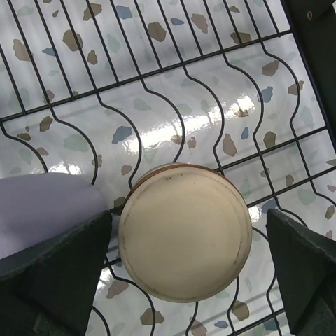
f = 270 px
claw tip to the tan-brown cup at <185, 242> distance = 0.9in
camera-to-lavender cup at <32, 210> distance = 4.4in
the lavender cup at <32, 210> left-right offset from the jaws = 2.5in left
